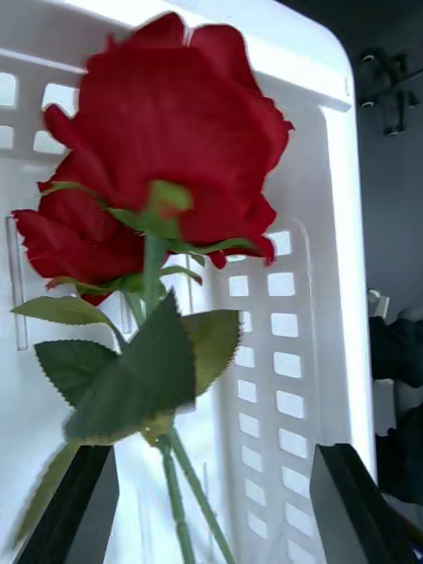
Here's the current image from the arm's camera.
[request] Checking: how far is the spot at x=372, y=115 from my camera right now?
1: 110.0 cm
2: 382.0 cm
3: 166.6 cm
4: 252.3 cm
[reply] 3
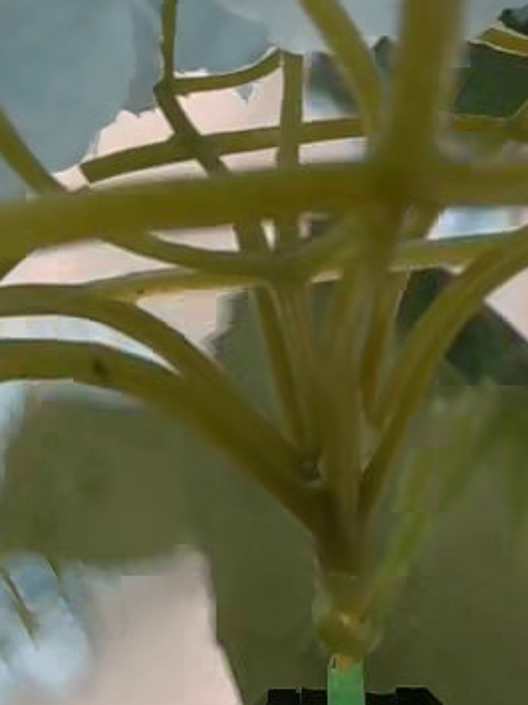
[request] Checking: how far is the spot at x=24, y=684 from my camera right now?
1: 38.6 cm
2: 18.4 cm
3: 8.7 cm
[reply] 1
